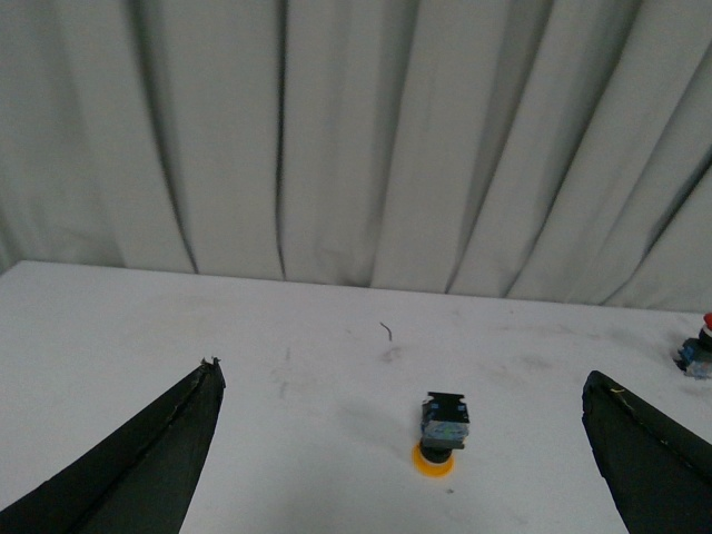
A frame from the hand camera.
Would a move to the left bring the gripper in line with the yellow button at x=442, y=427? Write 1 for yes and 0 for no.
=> 0
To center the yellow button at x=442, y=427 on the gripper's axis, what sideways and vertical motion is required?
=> It's 61mm right and 219mm down in the gripper's frame.
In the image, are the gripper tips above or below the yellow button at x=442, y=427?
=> In the image, the gripper tips are above the yellow button at x=442, y=427.
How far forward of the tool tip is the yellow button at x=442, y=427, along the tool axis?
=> Around 171mm forward.
